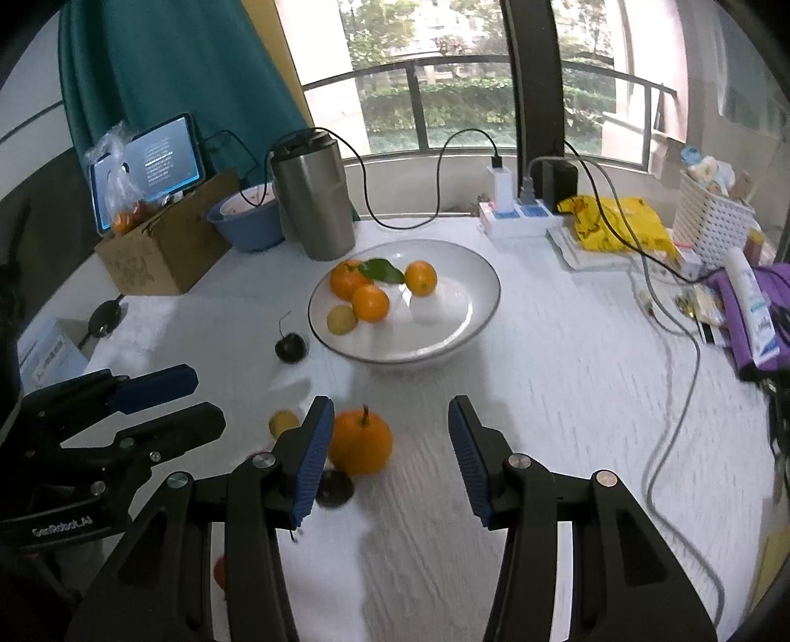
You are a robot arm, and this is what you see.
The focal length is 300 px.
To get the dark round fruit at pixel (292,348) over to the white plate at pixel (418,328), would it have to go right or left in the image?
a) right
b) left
a
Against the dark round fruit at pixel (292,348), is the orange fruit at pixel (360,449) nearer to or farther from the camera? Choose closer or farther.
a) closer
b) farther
a
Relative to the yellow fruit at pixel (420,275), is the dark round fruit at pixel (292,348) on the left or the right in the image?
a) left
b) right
a
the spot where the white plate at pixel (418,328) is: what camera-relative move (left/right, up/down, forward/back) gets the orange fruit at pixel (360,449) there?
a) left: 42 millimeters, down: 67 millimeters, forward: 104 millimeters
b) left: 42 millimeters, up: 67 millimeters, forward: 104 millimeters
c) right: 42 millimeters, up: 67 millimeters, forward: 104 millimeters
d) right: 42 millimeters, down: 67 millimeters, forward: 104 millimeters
c
